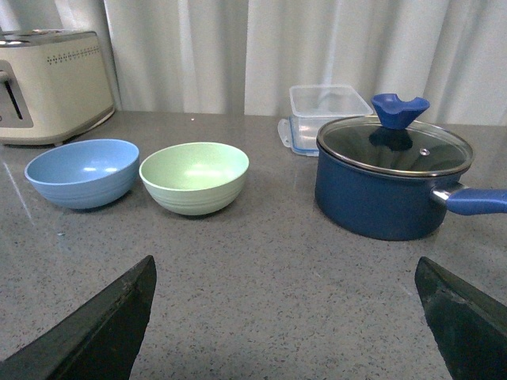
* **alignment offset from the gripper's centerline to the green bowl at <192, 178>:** 0.094 metres left, 0.133 metres down
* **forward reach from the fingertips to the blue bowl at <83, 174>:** 0.328 metres
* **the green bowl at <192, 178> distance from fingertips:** 0.357 metres
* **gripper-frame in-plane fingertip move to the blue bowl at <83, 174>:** 0.255 metres left, 0.133 metres down
